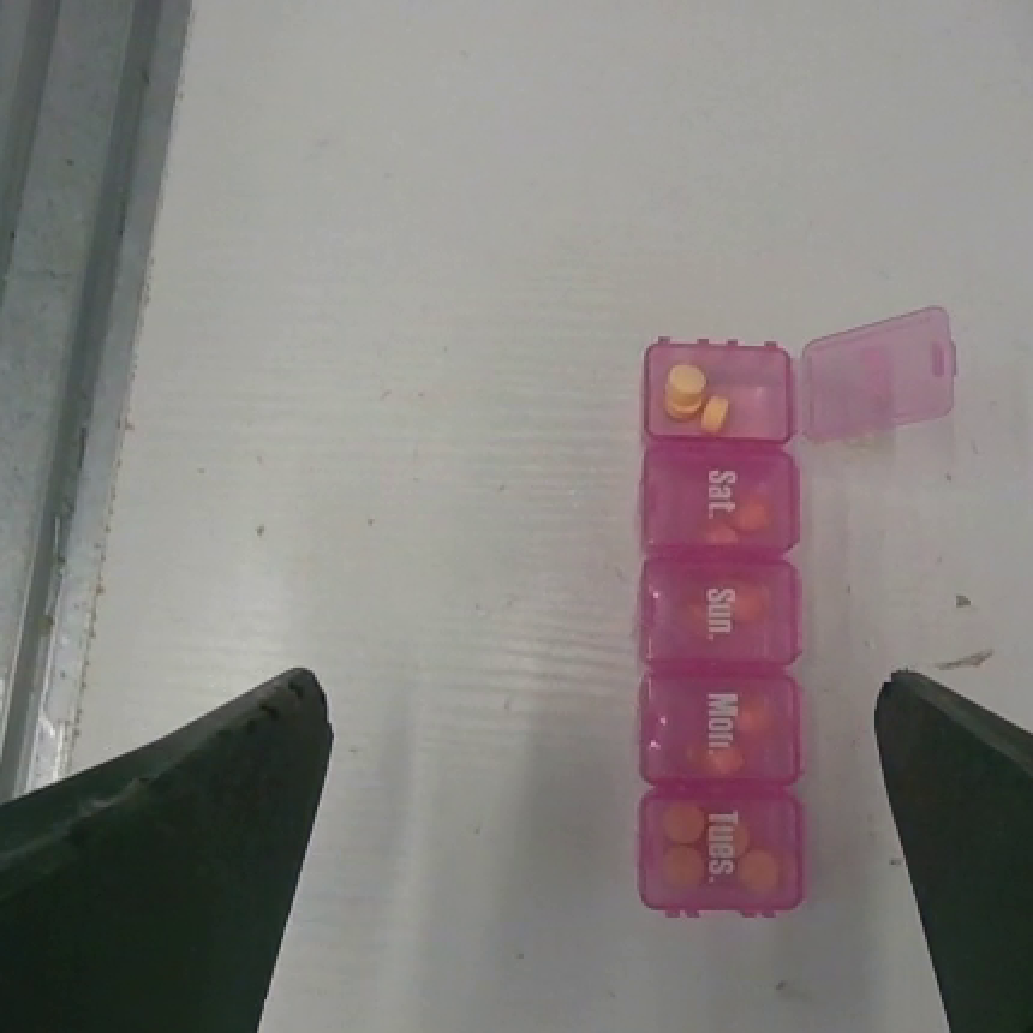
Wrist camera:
the pink pill box at (719, 851) longest dimension (centimeters):
4
the pink pill box at (719, 851) grasp width (centimeters):
3
the pink pill box at (719, 851) camera distance (centimeters):
22
